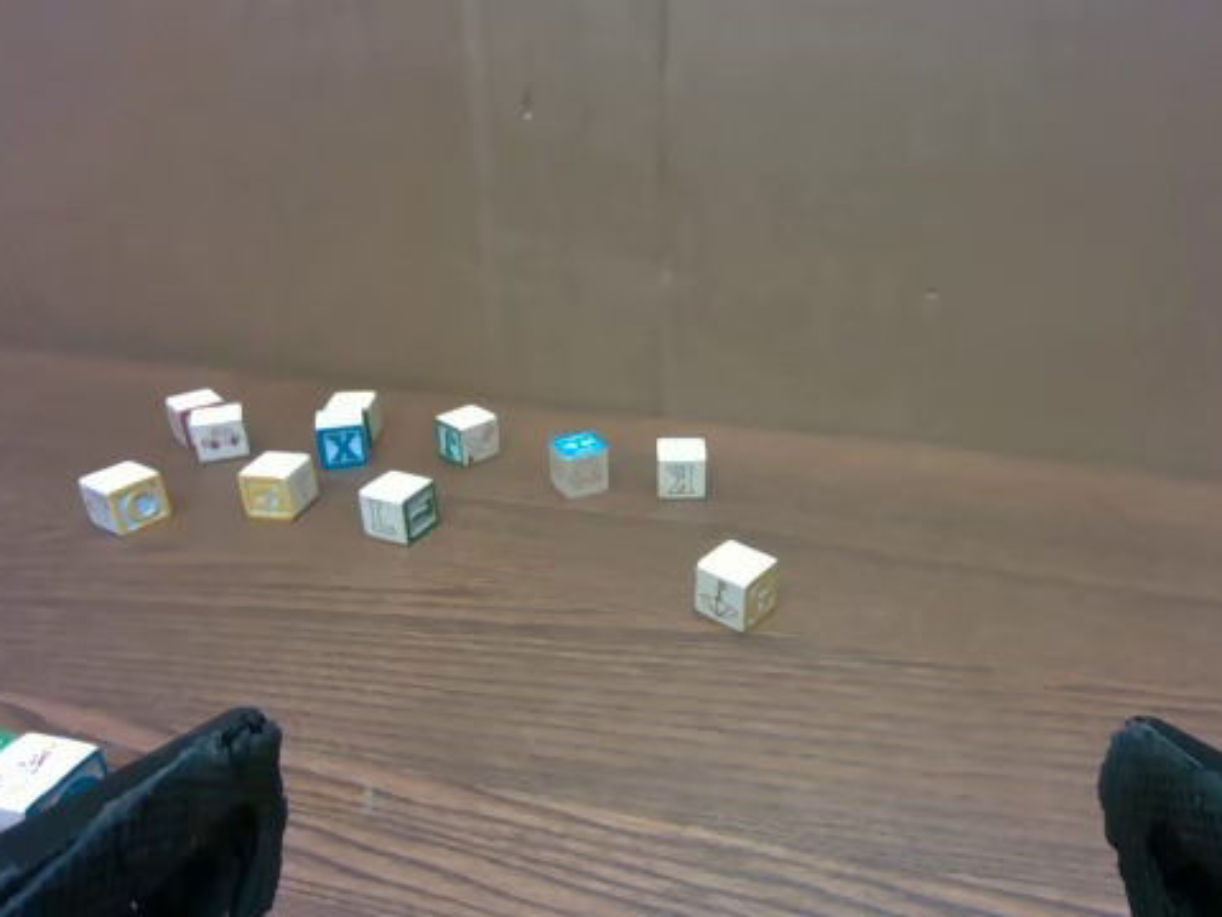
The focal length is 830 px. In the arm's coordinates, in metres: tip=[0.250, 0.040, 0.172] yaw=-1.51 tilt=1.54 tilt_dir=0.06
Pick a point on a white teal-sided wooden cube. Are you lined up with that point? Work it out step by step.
White teal-sided wooden cube: pixel (42, 767)
Where the gripper would land if it went straight down: below the picture
Error right in the picture ≈ -0.230 m
Error up in the picture ≈ 0.137 m
Picture right, in the arm's axes = (cos(yaw), sin(yaw)) = (cos(-1.51), sin(-1.51)) = (0.061, -0.998)
Picture up, in the arm's axes = (-sin(yaw), cos(yaw)) = (0.998, 0.061)
Move = error right * picture right + error up * picture up = -0.230 * (0.061, -0.998) + 0.137 * (0.998, 0.061) = (0.123, 0.238) m
New position = tip + move = (0.250, 0.040) + (0.123, 0.238) = (0.373, 0.278) m
Length of the move = sqrt(0.123^2 + 0.238^2) = 0.268 m
Lined up (within 0.02 m)? 0.268 >= 0.02, so no
